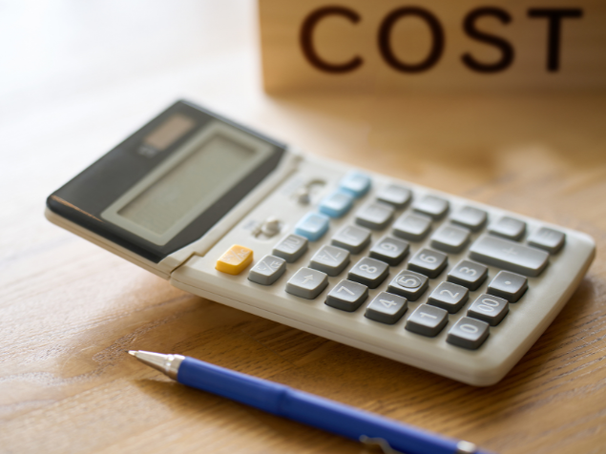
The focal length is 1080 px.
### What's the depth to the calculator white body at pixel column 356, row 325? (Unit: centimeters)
About 30.3 cm

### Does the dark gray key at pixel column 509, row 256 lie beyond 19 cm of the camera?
Yep

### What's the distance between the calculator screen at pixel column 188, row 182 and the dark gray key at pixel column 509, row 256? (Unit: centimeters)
About 10.5 cm

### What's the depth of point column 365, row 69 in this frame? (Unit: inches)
About 17.5 in

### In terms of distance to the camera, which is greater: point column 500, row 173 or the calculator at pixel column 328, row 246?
Point column 500, row 173

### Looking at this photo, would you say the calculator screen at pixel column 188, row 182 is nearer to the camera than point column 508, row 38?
Yep

